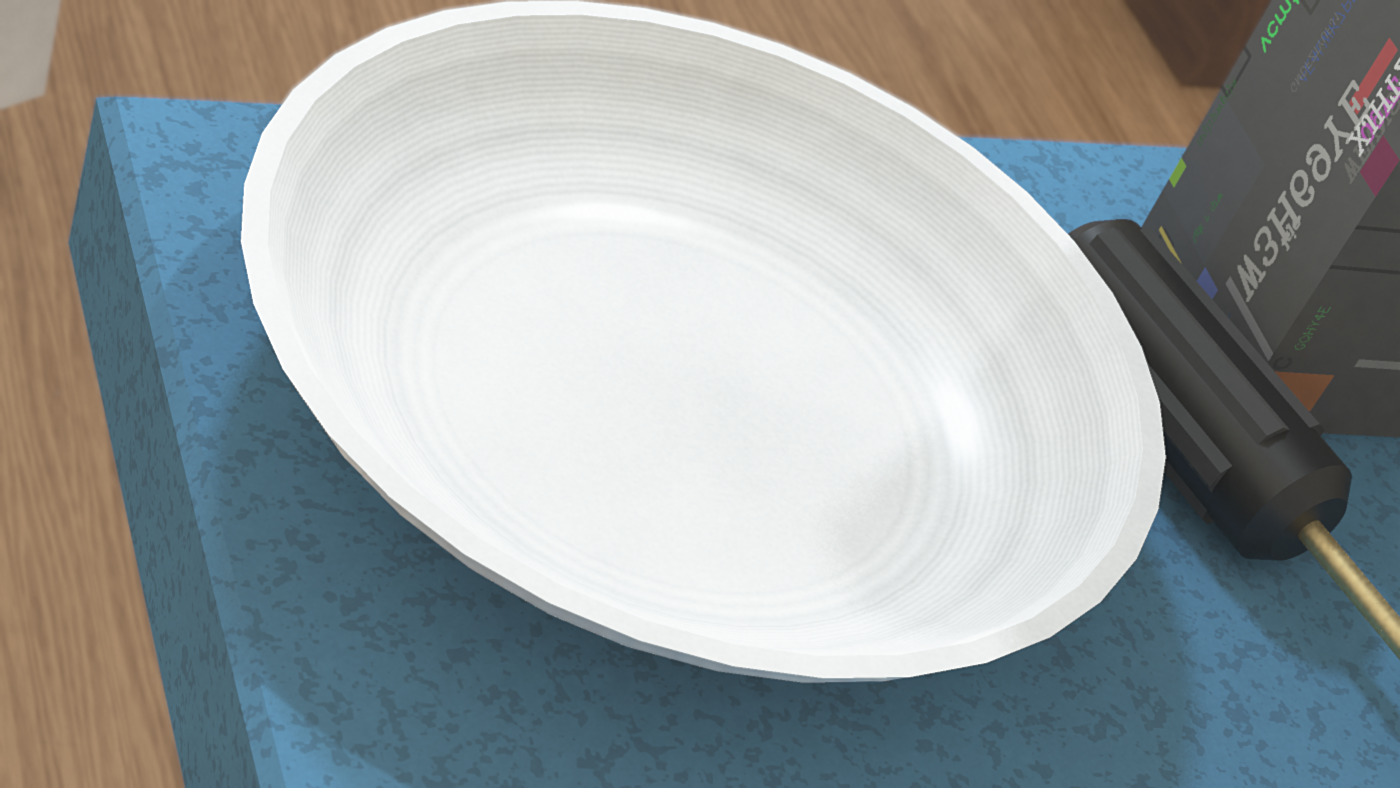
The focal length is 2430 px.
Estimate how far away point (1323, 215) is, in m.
0.325
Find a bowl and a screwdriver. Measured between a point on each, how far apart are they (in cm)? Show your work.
Bowl: at (701, 342), depth ≈ 31.5 cm
Screwdriver: at (1231, 418), depth ≈ 31.9 cm
Difference across the image ≈ 7.0 cm
Depth difference = 31.9 - 31.5 = 0.4 cm
Distance = sqrt(difference across the image^2 + depth difference^2) = sqrt(7.0^2 + 0.4^2) = 7.0 cm
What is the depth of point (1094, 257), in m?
0.335
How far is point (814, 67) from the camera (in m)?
0.336
